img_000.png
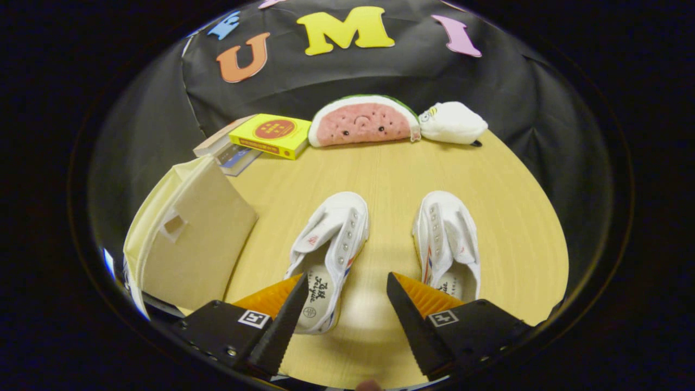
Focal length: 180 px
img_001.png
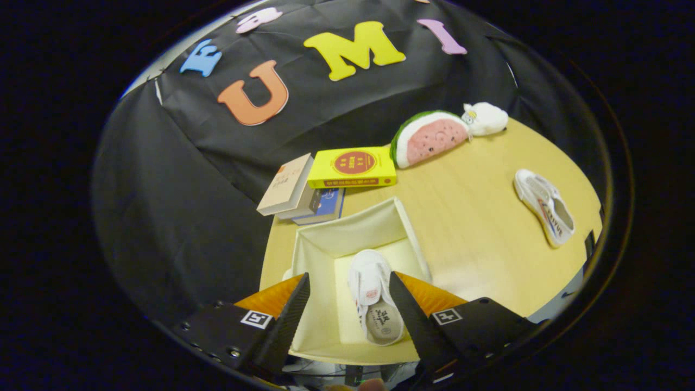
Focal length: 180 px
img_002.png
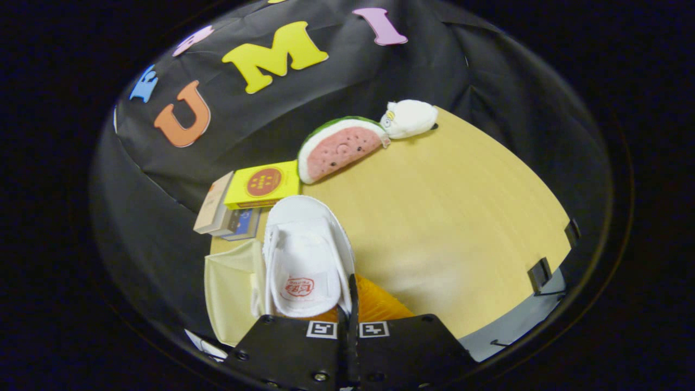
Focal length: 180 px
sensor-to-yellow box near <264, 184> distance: 50.3cm
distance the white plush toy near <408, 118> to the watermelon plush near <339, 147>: 23.5cm
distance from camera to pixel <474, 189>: 35.3cm
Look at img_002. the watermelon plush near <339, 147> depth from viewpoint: 47.4cm
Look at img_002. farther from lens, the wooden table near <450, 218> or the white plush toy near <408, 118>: the white plush toy
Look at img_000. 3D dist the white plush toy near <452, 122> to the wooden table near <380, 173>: 25.2cm
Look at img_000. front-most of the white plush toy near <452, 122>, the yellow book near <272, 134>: the white plush toy
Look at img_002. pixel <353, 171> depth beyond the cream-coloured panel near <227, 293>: 26.4cm
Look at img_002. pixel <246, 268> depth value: 34.6cm
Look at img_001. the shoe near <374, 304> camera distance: 28.1cm
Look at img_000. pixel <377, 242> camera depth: 24.4cm
